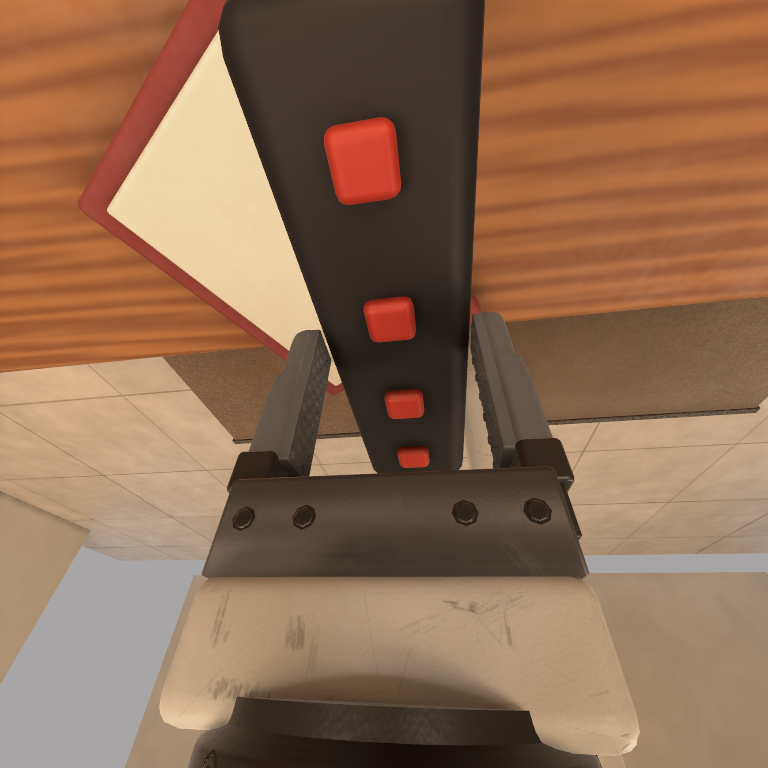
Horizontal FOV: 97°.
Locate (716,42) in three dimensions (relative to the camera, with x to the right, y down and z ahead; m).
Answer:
(0.226, -0.232, 0.229)

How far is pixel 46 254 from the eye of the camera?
35.9 cm

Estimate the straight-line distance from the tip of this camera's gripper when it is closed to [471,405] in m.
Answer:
0.45

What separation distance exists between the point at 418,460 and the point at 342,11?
0.16m

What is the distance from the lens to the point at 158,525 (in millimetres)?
2371

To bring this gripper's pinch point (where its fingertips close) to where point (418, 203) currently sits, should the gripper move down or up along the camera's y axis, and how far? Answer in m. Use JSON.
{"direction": "up", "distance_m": 0.029}

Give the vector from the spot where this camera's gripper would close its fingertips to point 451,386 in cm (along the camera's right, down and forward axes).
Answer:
(2.3, 1.9, 1.0)

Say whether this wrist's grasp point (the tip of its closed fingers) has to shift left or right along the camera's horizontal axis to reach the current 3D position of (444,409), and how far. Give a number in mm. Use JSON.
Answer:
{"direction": "right", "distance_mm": 22}

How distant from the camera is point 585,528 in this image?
7.150 ft

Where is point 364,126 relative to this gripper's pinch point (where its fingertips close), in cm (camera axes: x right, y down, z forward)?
(-0.9, -3.6, -5.8)

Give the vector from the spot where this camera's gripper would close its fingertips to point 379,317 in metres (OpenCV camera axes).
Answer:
(-0.006, -0.003, -0.023)

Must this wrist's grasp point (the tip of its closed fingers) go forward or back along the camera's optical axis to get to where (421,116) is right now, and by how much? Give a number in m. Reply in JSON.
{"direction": "back", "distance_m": 0.056}

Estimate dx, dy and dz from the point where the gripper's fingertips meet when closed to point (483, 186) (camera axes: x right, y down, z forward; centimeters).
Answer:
(8.3, -15.7, 17.0)

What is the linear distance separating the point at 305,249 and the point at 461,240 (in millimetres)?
44

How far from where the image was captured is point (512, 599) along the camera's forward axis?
5.3 cm

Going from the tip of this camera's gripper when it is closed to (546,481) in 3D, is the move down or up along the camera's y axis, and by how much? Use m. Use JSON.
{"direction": "down", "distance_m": 0.036}

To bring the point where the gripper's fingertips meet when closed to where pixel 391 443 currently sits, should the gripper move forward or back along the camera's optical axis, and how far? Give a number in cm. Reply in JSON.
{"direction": "forward", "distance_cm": 4.5}

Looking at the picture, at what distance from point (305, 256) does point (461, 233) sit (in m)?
0.04

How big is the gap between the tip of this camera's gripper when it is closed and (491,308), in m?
0.30

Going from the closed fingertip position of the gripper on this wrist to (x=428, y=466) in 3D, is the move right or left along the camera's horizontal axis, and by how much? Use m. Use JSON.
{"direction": "right", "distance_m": 0.020}
